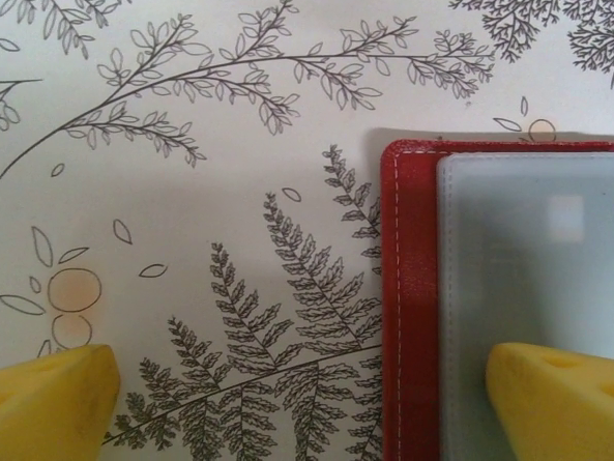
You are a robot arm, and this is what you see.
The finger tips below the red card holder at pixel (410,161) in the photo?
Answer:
Yes.
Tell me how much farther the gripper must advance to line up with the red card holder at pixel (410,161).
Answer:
0.022 m.
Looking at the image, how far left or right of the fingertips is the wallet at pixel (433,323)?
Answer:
0.027 m to the right.
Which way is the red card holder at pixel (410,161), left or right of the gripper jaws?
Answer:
Right.
